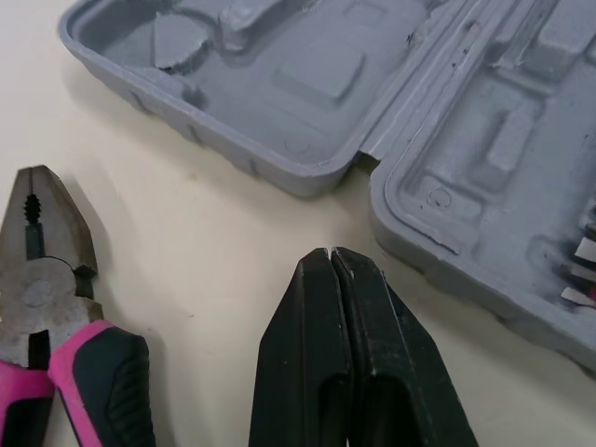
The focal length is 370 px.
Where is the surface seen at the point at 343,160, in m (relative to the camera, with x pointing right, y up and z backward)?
(0.013, 0.018, -0.108)

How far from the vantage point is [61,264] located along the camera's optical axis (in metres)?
0.101

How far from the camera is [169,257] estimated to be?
12.2 cm

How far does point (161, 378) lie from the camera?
0.105 meters

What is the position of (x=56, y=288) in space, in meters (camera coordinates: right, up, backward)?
(-0.066, -0.018, -0.098)

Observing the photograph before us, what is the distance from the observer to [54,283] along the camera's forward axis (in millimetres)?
99

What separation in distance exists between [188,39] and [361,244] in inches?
4.32

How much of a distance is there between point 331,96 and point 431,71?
0.038m

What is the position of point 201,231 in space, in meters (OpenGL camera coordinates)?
(-0.034, -0.003, -0.126)

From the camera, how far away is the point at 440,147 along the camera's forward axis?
122 mm

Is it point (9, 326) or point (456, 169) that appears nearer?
point (9, 326)

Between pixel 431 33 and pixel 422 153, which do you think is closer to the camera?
pixel 422 153

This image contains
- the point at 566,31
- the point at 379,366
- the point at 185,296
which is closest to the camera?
the point at 379,366

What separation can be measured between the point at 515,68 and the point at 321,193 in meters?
0.087

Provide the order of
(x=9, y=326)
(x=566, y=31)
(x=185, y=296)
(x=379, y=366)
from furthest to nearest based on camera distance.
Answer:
(x=566, y=31), (x=185, y=296), (x=9, y=326), (x=379, y=366)

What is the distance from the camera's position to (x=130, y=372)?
8.8 cm

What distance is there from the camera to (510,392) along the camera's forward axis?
4.04 inches

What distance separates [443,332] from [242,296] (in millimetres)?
62

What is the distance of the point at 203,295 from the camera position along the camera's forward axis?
11.6cm

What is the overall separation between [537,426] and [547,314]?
0.122ft

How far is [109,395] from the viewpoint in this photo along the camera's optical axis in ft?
0.272

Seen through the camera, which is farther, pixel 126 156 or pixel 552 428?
pixel 126 156

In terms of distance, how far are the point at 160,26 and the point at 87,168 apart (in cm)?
6.7
